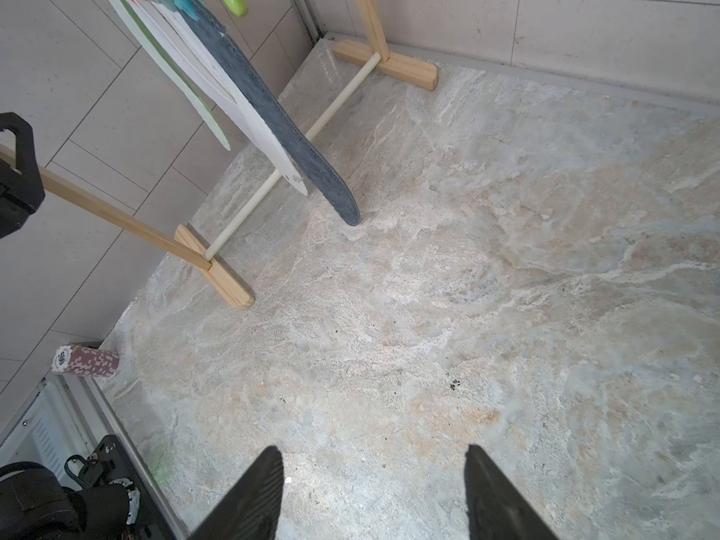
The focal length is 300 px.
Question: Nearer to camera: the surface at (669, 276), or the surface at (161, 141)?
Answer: The surface at (669, 276).

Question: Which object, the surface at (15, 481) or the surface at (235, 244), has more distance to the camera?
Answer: The surface at (235, 244).

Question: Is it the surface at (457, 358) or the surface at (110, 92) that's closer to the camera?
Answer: The surface at (457, 358).

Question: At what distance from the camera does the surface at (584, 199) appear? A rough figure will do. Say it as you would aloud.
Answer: Thirty-four centimetres.

